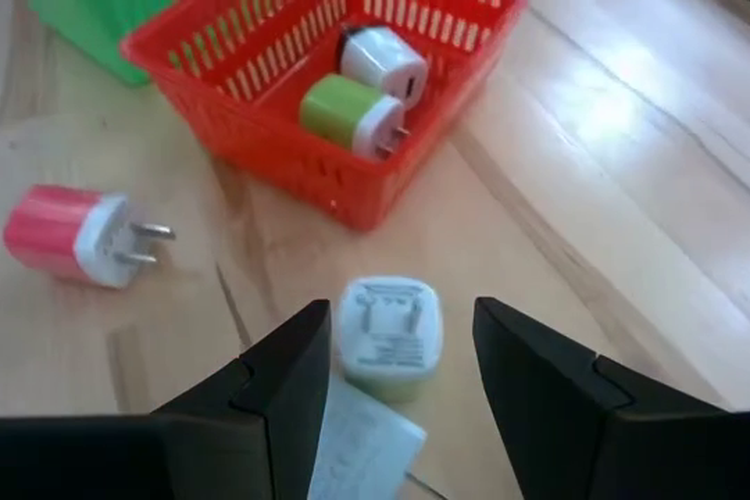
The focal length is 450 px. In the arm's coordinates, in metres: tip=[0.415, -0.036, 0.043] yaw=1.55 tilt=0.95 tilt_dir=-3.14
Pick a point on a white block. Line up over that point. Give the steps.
White block: at (365, 438)
Where the gripper would land: (412, 361)
Offset right in the image ≈ -0.014 m
Offset up in the image ≈ -0.019 m
Image right, in the arm's axes = (cos(yaw), sin(yaw)) = (cos(1.55), sin(1.55)) = (0.021, 1.000)
Image up, in the arm's axes = (-sin(yaw), cos(yaw)) = (-1.000, 0.021)
Move = offset right × image right + offset up × image up = -0.014 × (0.021, 1.000) + (-0.019) × (-1.000, 0.021) = (0.019, -0.014) m
New position = tip + move = (0.415, -0.036) + (0.019, -0.014) = (0.434, -0.050) m
Distance to move = √(0.019² + (-0.014)²) = 0.024 m
Lined up before moving (within 0.02 m)? 0.024 ≥ 0.02, so no
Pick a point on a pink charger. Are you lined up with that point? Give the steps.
Pink charger: at (74, 232)
Where the gripper would land: (412, 361)
Offset right in the image ≈ -0.112 m
Offset up in the image ≈ 0.043 m
Image right, in the arm's axes = (cos(yaw), sin(yaw)) = (cos(1.55), sin(1.55)) = (0.021, 1.000)
Image up, in the arm's axes = (-sin(yaw), cos(yaw)) = (-1.000, 0.021)
Move = offset right × image right + offset up × image up = -0.112 × (0.021, 1.000) + 0.043 × (-1.000, 0.021) = (-0.045, -0.111) m
New position = tip + move = (0.415, -0.036) + (-0.045, -0.111) = (0.370, -0.147) m
Distance to move = √((-0.045)² + (-0.111)²) = 0.120 m
Lined up (within 0.02 m)? 0.120 ≥ 0.02, so no
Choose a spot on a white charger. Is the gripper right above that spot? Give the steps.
White charger: at (382, 59)
Where the gripper would land: (412, 361)
Offset right in the image ≈ -0.007 m
Offset up in the image ≈ 0.131 m
Image right, in the arm's axes = (cos(yaw), sin(yaw)) = (cos(1.55), sin(1.55)) = (0.021, 1.000)
Image up, in the arm's axes = (-sin(yaw), cos(yaw)) = (-1.000, 0.021)
Move = offset right × image right + offset up × image up = -0.007 × (0.021, 1.000) + 0.131 × (-1.000, 0.021) = (-0.131, -0.004) m
New position = tip + move = (0.415, -0.036) + (-0.131, -0.004) = (0.284, -0.040) m
Distance to move = √((-0.131)² + (-0.004)²) = 0.131 m
Lined up (within 0.02 m)? 0.131 ≥ 0.02, so no
